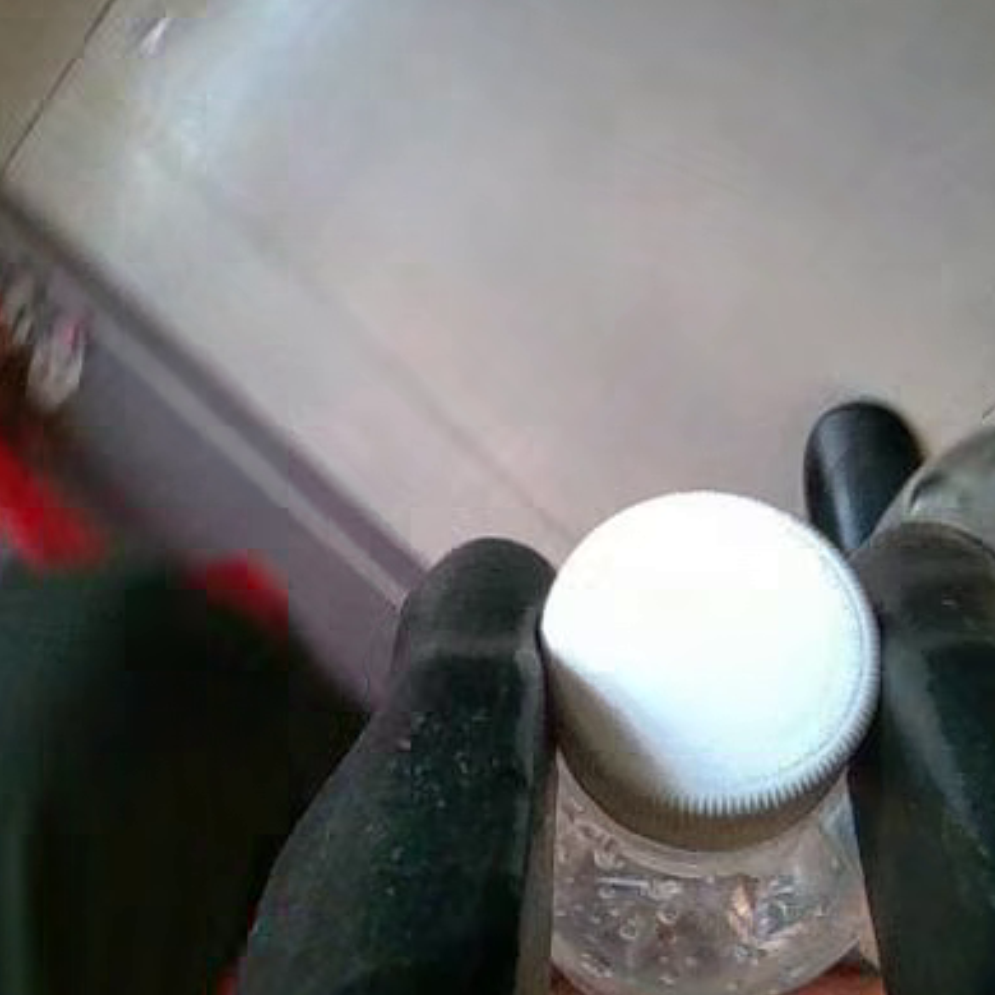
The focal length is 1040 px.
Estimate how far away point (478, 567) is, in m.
0.09
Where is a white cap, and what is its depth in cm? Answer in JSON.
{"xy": [707, 626], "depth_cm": 8.2}
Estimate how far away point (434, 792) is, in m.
0.06
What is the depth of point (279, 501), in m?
0.71
